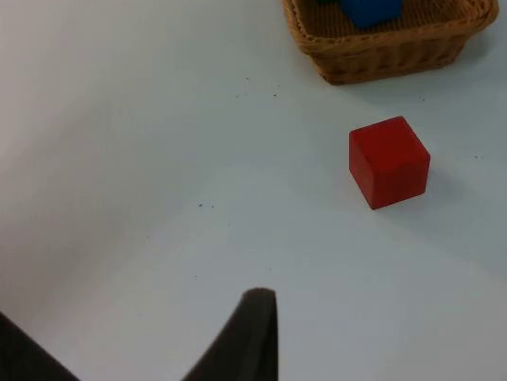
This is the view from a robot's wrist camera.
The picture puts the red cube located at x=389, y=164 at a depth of 0.443 m.
